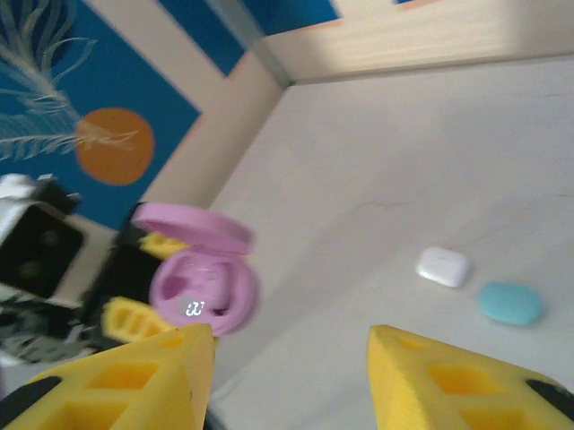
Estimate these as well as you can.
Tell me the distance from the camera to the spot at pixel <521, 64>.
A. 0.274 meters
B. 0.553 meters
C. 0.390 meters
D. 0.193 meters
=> B
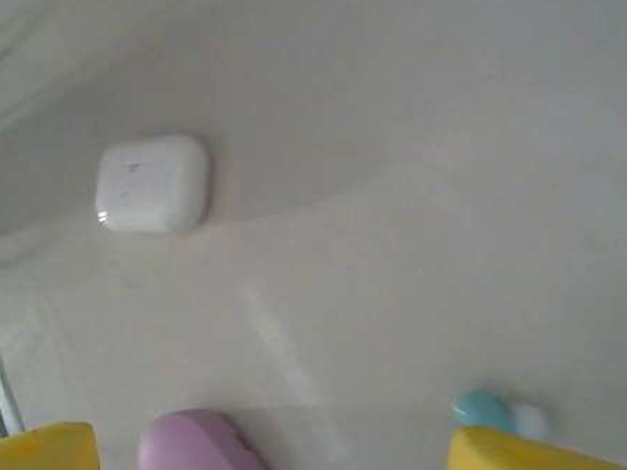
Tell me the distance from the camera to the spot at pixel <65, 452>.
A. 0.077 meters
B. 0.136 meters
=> A
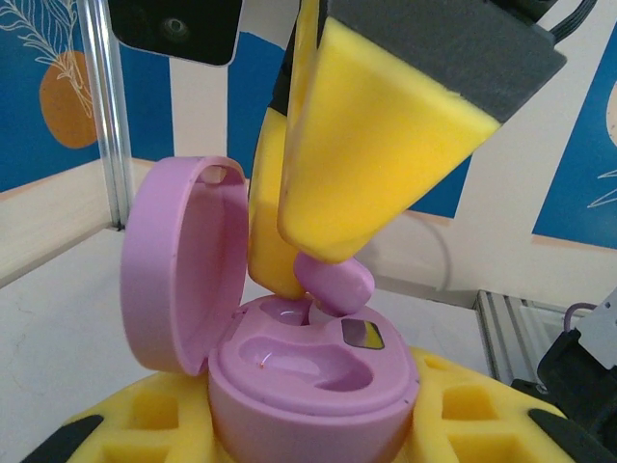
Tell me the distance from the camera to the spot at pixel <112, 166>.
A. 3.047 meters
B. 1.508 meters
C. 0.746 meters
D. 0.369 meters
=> C
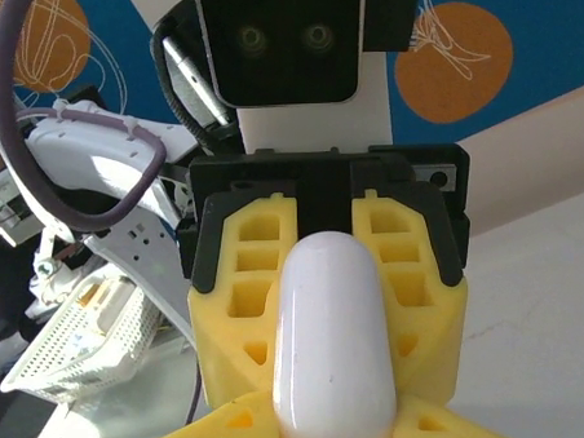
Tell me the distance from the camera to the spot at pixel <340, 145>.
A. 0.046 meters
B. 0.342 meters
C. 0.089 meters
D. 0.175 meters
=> D
